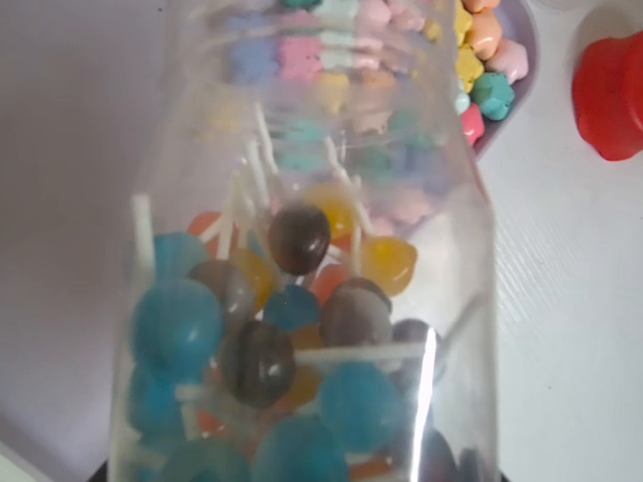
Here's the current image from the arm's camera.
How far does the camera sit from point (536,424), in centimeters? That's 26.1 centimeters.
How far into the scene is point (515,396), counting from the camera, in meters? That's 0.254 meters.
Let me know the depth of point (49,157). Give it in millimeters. I'd estimate 155 millimeters.
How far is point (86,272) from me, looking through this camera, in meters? About 0.160 meters.
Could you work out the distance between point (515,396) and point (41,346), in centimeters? Around 24.4 centimeters, point to point.
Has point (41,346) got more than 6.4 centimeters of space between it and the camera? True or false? true
